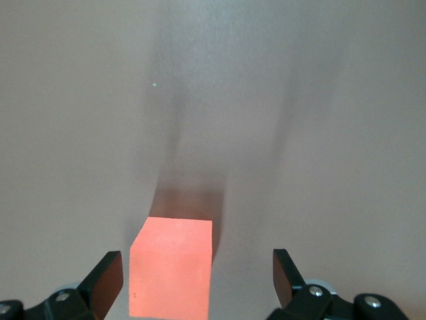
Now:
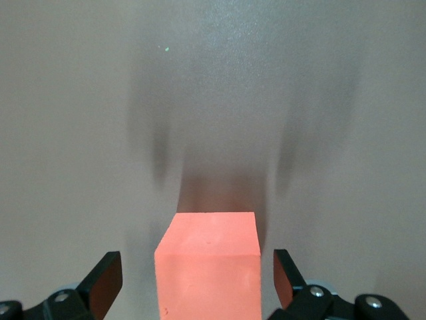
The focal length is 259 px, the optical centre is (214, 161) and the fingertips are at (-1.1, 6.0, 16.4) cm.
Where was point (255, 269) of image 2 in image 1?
[206, 265]
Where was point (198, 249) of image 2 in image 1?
[164, 247]
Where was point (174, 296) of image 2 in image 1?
[142, 283]
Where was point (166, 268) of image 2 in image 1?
[138, 261]
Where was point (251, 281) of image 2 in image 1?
[203, 274]
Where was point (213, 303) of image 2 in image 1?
[173, 290]
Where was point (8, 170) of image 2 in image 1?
out of view
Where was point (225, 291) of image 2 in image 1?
[183, 281]
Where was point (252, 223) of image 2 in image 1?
[209, 229]
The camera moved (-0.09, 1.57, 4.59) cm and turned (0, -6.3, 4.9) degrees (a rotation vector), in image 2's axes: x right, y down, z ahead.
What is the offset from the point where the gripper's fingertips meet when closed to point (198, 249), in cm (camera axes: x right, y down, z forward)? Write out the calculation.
In image 1: (164, 247)
Lens distortion: small
With the camera's turn undone = (164, 247) rotated by (0, 6.3, -4.9) degrees = (200, 249)
Parallax in x = 200 - 198 = 2 px, too small to triangulate
Depth by eye ≈ 15.0 cm
Right of the camera = (x - centre x) * depth / focal length = (198 - 214) * 15.0 / 259 = -0.9 cm
Down from the camera = (y - centre y) * depth / focal length = (249 - 161) * 15.0 / 259 = 5.1 cm
Offset = (right, down, depth) - fingertips = (-0.9, 5.1, 15.0) - (-1.1, 6.0, 16.4) = (0.2, -0.9, -1.4) cm
Would closing now pinch that exact spot? yes
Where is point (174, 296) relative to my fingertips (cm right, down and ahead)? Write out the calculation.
In image 1: (142, 283)
Lens distortion: small
With the camera's turn undone = (142, 283) rotated by (0, 6.3, -4.9) degrees = (182, 285)
Parallax in y = 285 - 296 = -11 px
Pixels from centre = 285 - 161 = 124 px
Depth = (focal length * move down - pixels from centre * move ahead) / parallax = (259 * 1.57 - 124 * 4.59) / (-11) = (406.63 - 569.16) / (-11) = -162.53 / (-11) = 14.8 cm
Right of the camera = (x - centre x) * depth / focal length = (174 - 214) * 14.8 / 259 = -2.3 cm
Down from the camera = (y - centre y) * depth / focal length = (296 - 161) * 14.8 / 259 = 7.7 cm
Offset = (right, down, depth) - fingertips = (-2.3, 7.7, 14.8) - (-1.1, 6.0, 16.4) = (-1.2, 1.7, -1.6) cm
Would closing now pinch that exact spot? maybe
